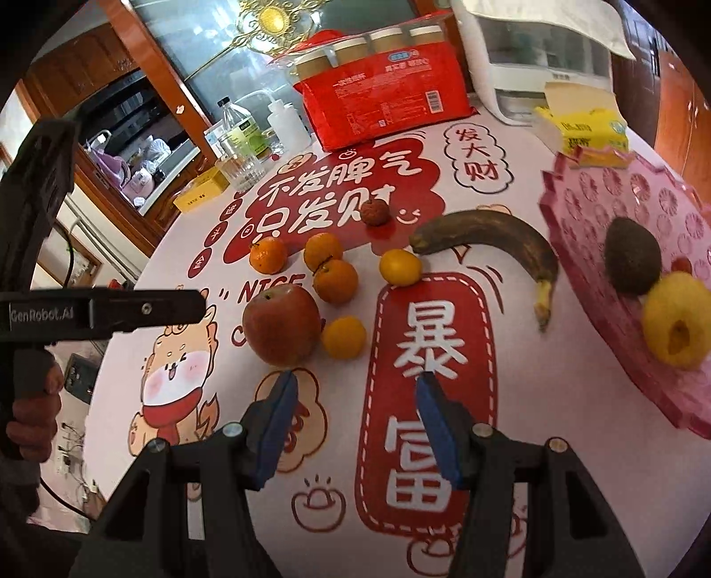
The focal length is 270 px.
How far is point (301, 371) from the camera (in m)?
0.226
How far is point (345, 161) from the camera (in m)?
0.407
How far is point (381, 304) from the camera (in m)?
0.235
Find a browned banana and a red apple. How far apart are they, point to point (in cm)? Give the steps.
Browned banana: pixel (493, 240), depth ≈ 21.1 cm
Red apple: pixel (282, 325), depth ≈ 19.5 cm
Difference in the image plane ≈ 18.8 cm
Depth difference = 21.1 − 19.5 = 1.6 cm
Straight-line distance = √(difference in the image plane² + depth difference²) = √(18.8² + 1.6²) = 18.9 cm
